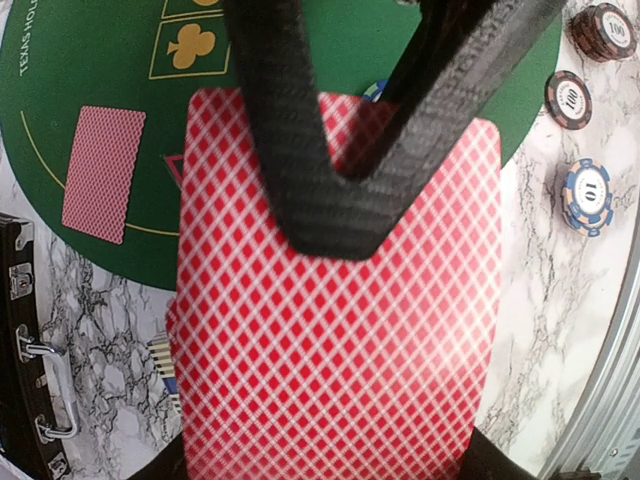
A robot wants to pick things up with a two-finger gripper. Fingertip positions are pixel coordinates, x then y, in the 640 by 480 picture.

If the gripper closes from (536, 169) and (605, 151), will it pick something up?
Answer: No

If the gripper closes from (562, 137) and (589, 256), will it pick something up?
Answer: Yes

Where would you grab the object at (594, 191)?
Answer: [[540, 201], [612, 190]]

